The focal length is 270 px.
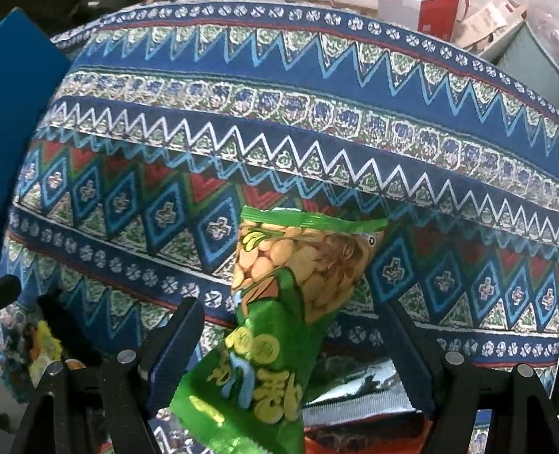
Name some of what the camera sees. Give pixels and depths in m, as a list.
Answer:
- green peanut bag (277, 335): 0.088 m
- patterned tablecloth (304, 132): 0.164 m

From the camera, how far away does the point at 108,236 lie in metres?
0.16

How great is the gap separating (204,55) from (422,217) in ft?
0.63

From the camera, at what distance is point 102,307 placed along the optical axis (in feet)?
0.50

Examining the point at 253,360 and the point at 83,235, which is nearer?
the point at 253,360

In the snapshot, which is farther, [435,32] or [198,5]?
[435,32]

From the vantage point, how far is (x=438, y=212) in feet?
0.50

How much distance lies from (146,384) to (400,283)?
0.14 meters

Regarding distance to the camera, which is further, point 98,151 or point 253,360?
point 98,151

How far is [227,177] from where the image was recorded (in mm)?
165

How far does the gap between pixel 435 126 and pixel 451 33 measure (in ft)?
1.69

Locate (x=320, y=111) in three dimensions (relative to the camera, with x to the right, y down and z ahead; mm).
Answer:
(26, -75, 164)

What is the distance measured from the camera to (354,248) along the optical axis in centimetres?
11.3

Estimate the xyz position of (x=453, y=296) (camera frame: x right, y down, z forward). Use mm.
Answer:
(111, 44, 145)

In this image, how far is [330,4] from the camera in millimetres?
591

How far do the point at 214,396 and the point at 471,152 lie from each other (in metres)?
0.20

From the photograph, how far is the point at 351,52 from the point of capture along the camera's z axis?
0.16 metres

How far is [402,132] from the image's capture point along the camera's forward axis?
0.517ft
